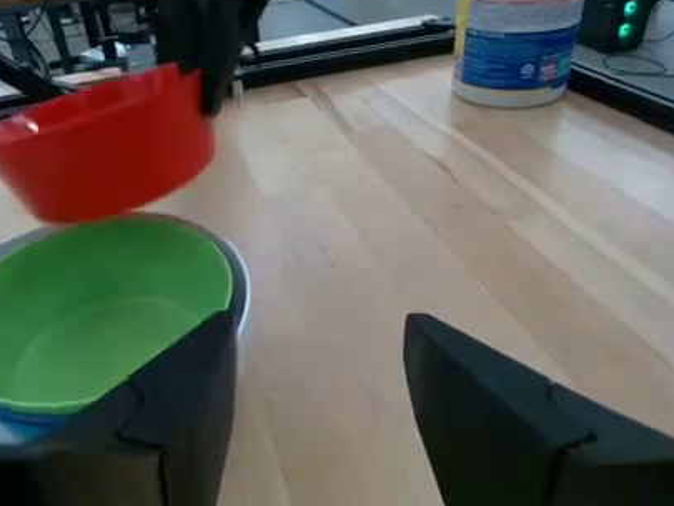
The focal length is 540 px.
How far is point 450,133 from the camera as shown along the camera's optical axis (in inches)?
19.37

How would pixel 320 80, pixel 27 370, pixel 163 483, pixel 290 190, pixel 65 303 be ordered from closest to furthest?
pixel 163 483, pixel 27 370, pixel 65 303, pixel 290 190, pixel 320 80

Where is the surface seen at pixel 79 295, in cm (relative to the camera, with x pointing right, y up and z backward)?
(-14.0, -2.3, -28.0)

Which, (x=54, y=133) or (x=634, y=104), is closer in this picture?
(x=54, y=133)

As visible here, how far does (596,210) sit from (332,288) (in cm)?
19.4

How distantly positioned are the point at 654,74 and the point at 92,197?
3443 mm

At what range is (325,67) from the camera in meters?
0.64

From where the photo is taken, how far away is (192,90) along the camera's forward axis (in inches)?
9.18

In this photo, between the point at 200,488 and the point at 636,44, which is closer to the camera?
the point at 200,488

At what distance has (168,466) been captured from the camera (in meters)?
0.06

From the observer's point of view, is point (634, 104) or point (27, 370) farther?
point (634, 104)

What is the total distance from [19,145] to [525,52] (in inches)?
17.21

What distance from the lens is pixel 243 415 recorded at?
0.25 metres

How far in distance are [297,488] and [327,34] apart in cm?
67.1

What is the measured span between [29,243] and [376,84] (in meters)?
0.44

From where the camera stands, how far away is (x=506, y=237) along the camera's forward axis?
0.36 meters

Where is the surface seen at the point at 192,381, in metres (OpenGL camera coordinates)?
(-0.020, -0.018, -0.073)

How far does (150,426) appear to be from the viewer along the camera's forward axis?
0.197ft

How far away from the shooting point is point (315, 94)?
0.59m

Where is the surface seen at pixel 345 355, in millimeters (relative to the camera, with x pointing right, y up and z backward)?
(3, -52, -278)

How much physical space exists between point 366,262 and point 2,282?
205mm

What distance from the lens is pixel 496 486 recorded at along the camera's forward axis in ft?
0.25

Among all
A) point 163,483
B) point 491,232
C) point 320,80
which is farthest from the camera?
point 320,80
